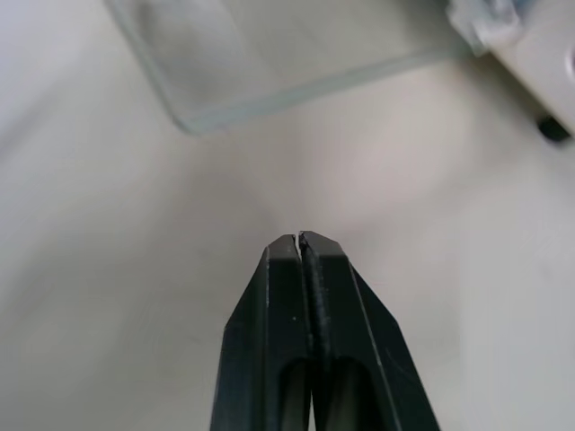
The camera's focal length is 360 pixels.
depth separation point x=275, y=283 to point x=458, y=14 (centimeters) = 7.5
point x=269, y=252 z distance from camera (centimeters) = 7.8
point x=350, y=297 ↔ point x=275, y=283 distance (centimeters) = 1.4
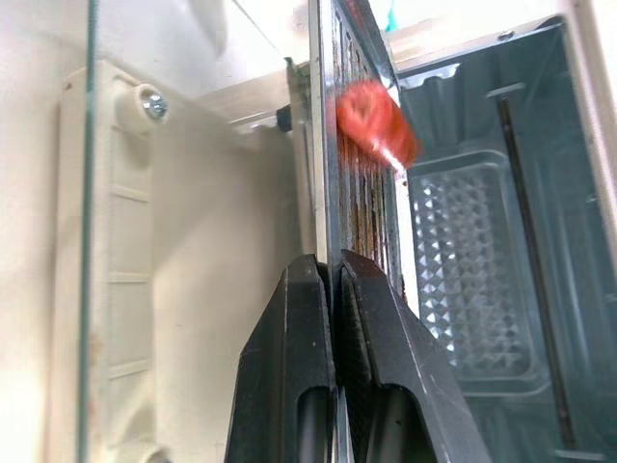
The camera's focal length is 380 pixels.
point x=477, y=285 z distance from camera (centimeters) = 34.9
point x=40, y=435 ↔ point x=579, y=107 distance (centimeters) = 27.8
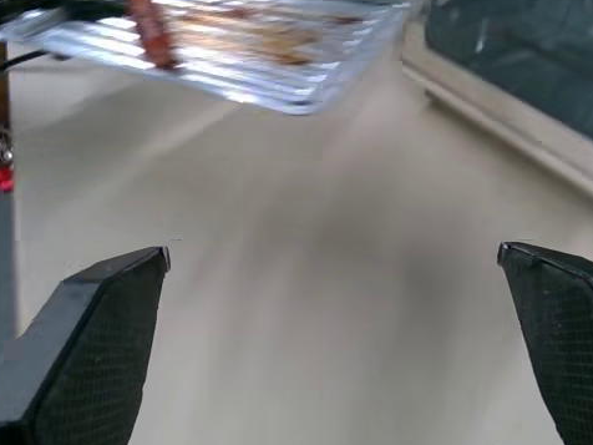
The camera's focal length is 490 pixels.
point x=64, y=16 z distance from camera (centimeters) = 32.2
point x=117, y=342 ↔ point x=553, y=264 distance (centimeters) = 7.3
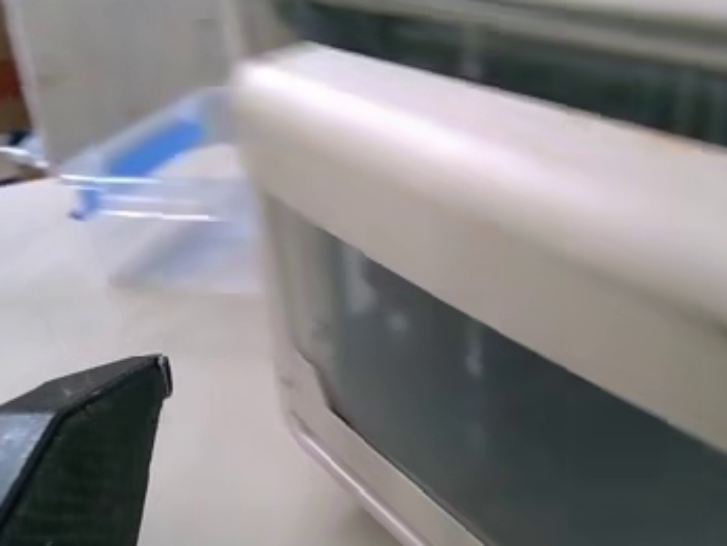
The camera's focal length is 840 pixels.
point x=268, y=251 z distance from camera (centimeters) = 26.4
point x=557, y=304 ↔ point x=62, y=498 distance (centimeters) = 6.1
